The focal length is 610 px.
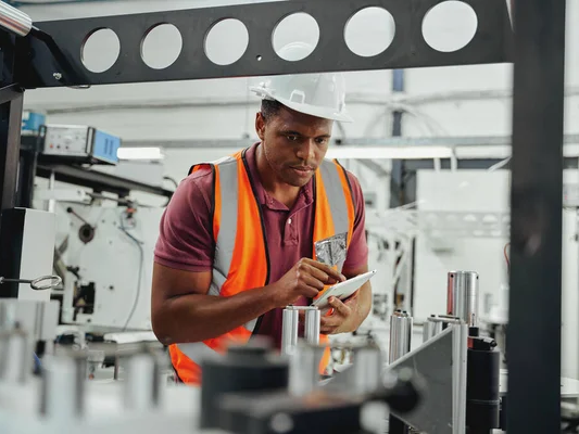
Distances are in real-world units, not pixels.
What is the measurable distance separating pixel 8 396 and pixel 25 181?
8.98 ft

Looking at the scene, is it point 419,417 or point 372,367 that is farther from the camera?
point 419,417

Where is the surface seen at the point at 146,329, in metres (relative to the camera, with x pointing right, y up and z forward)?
(-0.89, -0.70, 3.80)

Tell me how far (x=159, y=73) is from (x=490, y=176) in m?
5.03

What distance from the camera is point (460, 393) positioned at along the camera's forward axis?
73cm

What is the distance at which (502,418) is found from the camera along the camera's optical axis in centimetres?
91

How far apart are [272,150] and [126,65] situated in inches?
17.5

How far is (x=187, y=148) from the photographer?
658 cm

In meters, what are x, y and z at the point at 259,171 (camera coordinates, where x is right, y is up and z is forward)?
(-0.07, 0.11, 1.51)

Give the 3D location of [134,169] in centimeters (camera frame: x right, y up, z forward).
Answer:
(-107, 33, 425)

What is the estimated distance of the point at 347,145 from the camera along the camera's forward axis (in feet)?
14.6

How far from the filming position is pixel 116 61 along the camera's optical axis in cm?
109

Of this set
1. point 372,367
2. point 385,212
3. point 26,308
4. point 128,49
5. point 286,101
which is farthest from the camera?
point 385,212

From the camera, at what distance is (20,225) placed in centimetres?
126

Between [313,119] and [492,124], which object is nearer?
[313,119]

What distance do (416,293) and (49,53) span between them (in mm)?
4751

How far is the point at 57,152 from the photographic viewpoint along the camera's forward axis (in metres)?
3.08

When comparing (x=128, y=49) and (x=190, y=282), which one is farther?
(x=190, y=282)

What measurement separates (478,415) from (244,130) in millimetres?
6167

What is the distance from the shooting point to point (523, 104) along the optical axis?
51cm

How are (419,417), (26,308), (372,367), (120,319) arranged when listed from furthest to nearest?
(120,319) → (419,417) → (26,308) → (372,367)

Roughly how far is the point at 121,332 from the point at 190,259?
2634 mm

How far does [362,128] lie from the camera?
252 inches
